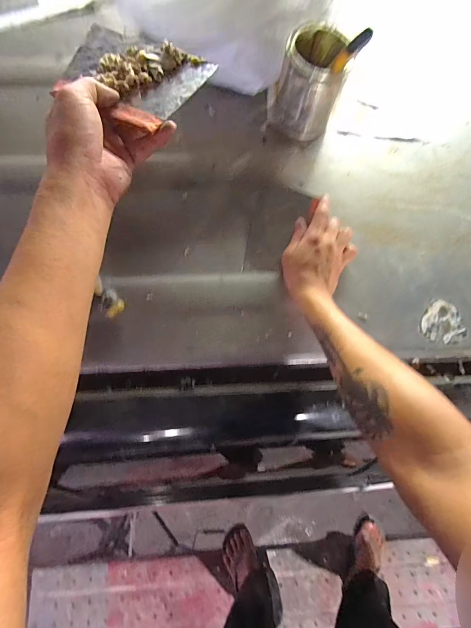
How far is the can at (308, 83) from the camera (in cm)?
49.7
